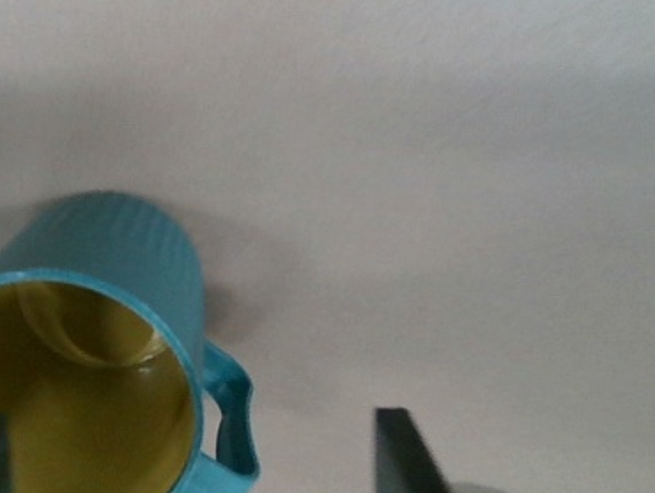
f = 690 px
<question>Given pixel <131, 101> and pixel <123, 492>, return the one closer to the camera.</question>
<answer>pixel <123, 492></answer>
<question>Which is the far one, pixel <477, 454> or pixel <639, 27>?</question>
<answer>pixel <477, 454></answer>
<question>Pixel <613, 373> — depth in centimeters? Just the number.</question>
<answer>31.4</answer>
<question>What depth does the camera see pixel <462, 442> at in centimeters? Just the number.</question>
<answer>31.6</answer>
